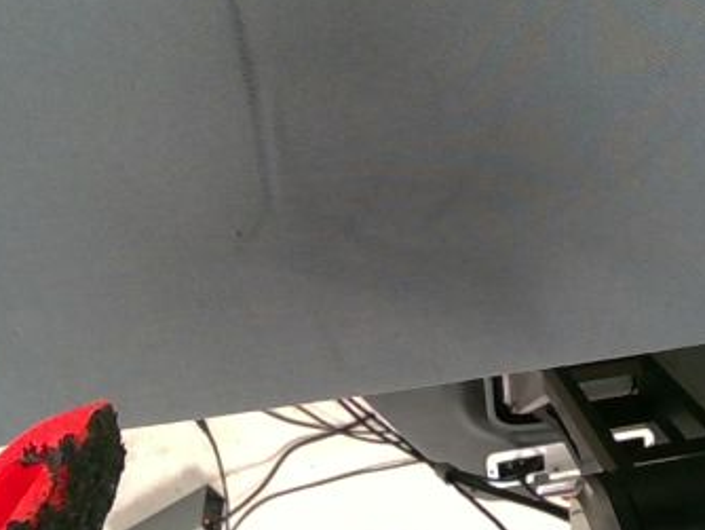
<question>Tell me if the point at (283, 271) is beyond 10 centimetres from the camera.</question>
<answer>Yes</answer>
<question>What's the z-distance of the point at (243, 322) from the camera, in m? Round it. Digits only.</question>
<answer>0.25</answer>
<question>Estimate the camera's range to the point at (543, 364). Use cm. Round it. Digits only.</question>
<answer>26</answer>
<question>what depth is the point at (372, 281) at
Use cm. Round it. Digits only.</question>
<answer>24</answer>
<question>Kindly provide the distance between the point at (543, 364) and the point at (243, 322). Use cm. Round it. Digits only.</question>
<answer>10</answer>
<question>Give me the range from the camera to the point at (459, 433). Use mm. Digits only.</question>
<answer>969</answer>
